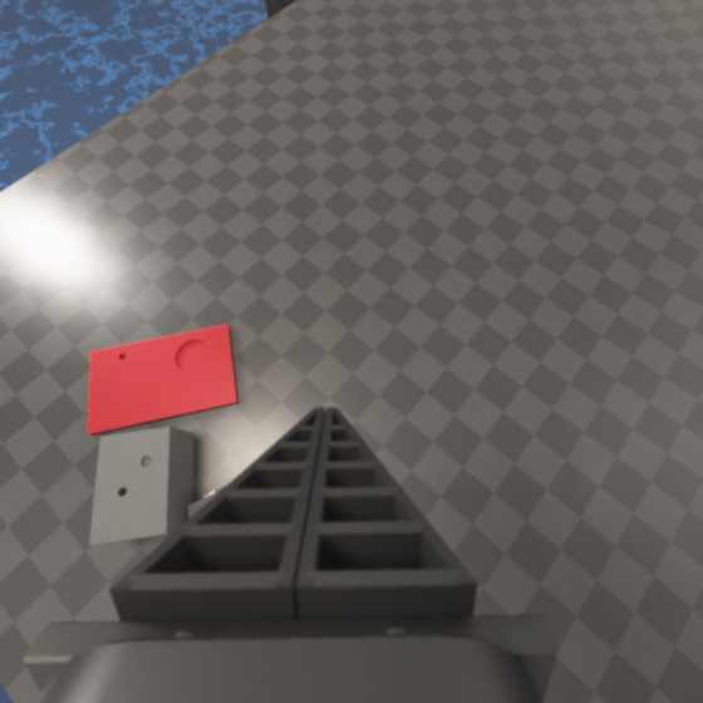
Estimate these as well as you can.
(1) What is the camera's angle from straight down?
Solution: 20°
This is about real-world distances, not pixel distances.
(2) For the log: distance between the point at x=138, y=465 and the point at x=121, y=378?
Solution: 11.8 centimetres
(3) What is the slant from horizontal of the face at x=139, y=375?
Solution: 0°
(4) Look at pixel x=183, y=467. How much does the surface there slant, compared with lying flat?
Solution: 90°
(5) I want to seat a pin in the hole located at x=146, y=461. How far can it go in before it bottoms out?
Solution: 0.4 centimetres
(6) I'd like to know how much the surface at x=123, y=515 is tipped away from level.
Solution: 0°
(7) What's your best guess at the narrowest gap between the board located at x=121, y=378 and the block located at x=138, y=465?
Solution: 1.5 centimetres
